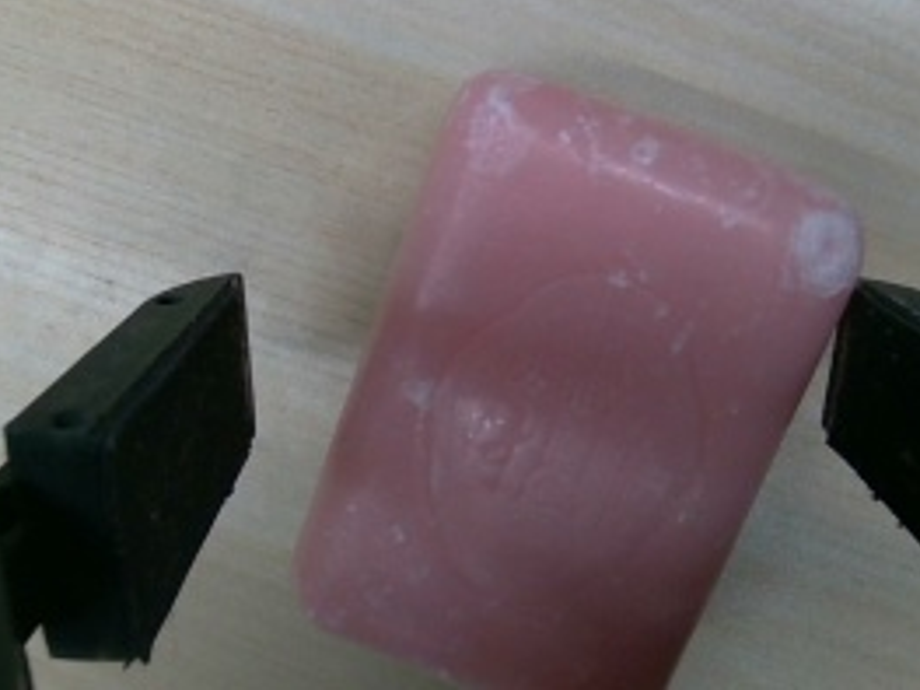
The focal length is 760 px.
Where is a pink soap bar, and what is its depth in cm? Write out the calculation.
Position in the image: (627, 264)
Edge pixels: (377, 328), (761, 481)
Span in pixels = sqrt((761 - 377)^2 + (481 - 328)^2) = 413 px
Actual span: about 4.3 cm
Distance = focal length * actual span / span in pixels = 760 * 4.3 / 413 = 7.9 cm
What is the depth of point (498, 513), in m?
0.080
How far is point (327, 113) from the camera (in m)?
0.116
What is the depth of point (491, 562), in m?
0.081
